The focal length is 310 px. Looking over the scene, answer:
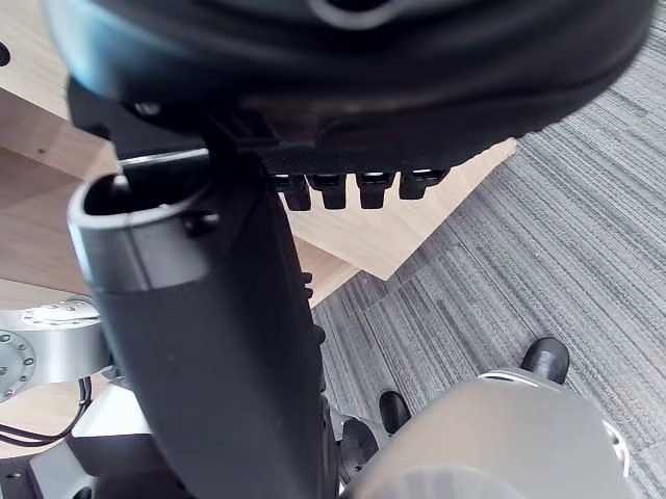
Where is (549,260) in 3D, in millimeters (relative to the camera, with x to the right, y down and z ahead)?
(419, 12, 624)

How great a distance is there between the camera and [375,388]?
771 millimetres

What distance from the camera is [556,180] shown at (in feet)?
2.177

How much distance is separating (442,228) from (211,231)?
0.793m

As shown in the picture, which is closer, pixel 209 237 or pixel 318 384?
pixel 209 237

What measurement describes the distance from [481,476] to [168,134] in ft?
0.648

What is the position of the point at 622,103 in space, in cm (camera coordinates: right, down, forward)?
(58.0, -30.9, 63.1)

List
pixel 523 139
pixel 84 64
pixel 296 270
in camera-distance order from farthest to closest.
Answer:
pixel 523 139
pixel 296 270
pixel 84 64

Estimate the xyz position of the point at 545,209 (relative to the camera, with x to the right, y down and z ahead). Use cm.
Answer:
(43.2, -9.4, 65.7)

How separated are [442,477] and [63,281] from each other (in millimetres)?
752

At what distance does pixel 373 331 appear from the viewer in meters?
0.822

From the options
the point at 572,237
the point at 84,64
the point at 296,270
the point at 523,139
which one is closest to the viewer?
the point at 84,64

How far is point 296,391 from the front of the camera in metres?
0.065

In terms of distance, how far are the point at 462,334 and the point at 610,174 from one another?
1.403ft

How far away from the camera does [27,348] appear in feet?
0.730

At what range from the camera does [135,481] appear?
8.52 inches

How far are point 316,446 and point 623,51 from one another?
95 millimetres

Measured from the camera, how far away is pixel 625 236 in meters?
0.563

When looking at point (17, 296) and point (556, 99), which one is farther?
point (17, 296)

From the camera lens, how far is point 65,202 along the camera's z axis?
2.281ft

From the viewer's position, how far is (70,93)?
47mm

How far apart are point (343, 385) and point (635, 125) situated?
857mm

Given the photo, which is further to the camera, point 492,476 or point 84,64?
point 492,476
